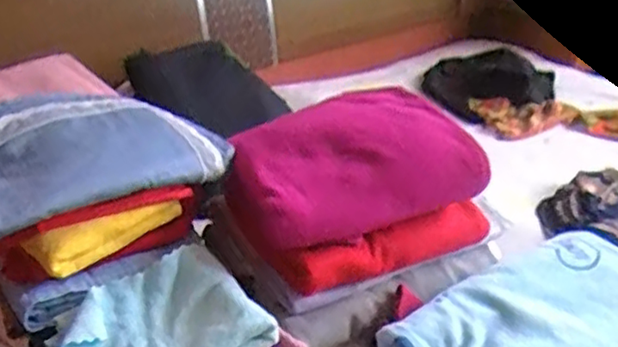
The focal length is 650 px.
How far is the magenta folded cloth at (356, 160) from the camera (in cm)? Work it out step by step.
Edges: (231, 210), (465, 129)
Actual span ~ 29.1 cm
Span in pixels = sqrt((465 - 231)**2 + (210 - 129)**2) = 248 px
Distance from the camera = focal length * actual span / span in pixels = 650 * 29.1 / 248 = 76.3 cm
